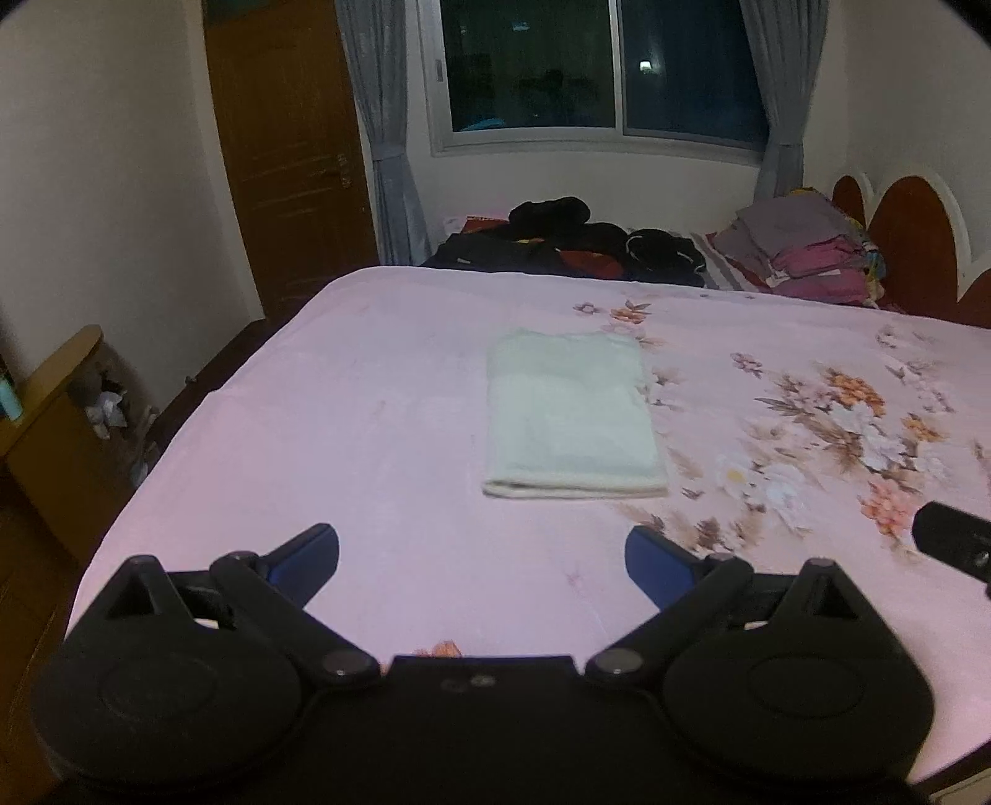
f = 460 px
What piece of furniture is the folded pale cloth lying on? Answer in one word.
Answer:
Bed
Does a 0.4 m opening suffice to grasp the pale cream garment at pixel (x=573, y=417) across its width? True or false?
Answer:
true
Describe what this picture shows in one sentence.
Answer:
A gripper faces a bed with a pink floral sheet and a folded pale cloth on it, with piled clothes, a window and a wooden door in the background.
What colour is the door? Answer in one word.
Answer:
Brown
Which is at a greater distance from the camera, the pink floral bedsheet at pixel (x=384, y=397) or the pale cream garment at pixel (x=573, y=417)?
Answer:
the pink floral bedsheet
